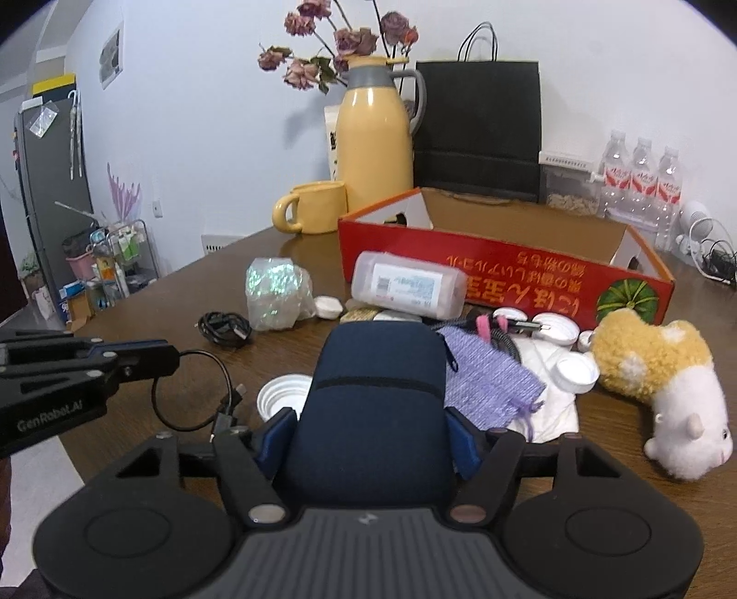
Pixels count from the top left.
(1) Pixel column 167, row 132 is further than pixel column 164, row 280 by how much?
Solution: approximately 26 inches
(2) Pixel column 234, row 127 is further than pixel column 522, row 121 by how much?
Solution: approximately 18 inches
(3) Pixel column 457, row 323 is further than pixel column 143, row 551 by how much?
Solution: approximately 8 inches
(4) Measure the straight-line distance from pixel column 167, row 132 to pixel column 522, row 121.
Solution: approximately 54 inches
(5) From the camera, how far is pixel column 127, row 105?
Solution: approximately 44 inches
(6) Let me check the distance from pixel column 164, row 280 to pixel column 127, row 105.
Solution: approximately 63 inches
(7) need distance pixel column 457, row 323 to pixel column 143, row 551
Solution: approximately 9 inches
